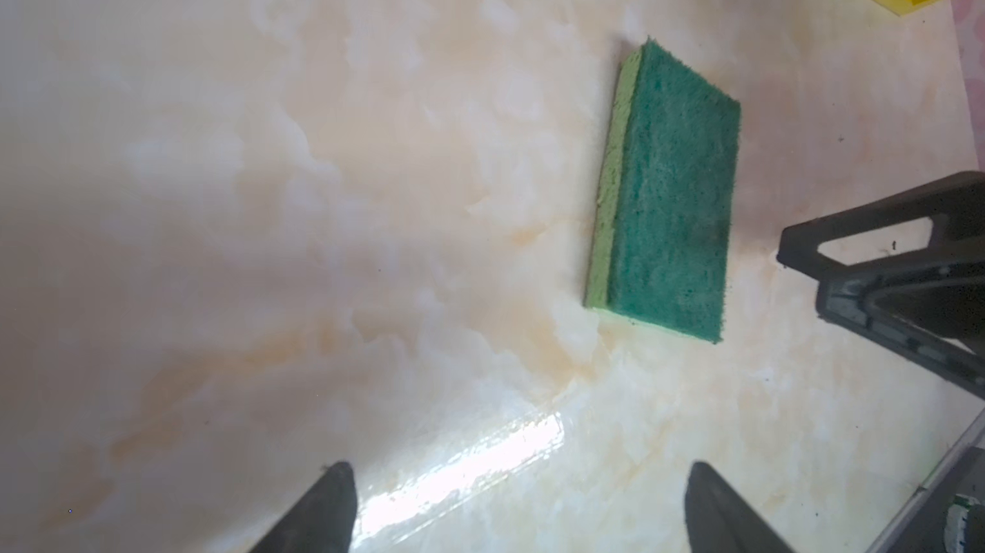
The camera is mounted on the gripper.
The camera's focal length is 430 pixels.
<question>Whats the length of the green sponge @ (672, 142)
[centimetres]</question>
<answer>11 cm.</answer>
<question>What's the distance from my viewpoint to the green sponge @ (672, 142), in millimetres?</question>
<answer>It's roughly 196 mm from the lens.</answer>
